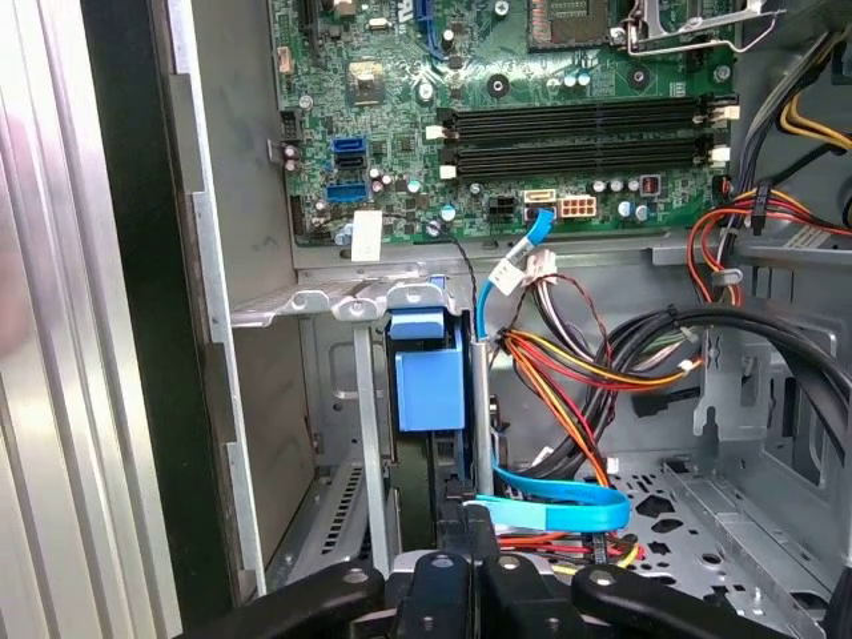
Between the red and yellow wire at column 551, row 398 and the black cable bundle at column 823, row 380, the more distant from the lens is the red and yellow wire.
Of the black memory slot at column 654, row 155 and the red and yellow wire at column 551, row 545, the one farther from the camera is the black memory slot.
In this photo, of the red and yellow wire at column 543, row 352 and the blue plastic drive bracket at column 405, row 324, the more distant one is the red and yellow wire.
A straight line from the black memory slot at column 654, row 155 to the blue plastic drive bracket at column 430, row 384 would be 20 centimetres long.
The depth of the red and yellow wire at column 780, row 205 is 25 centimetres.
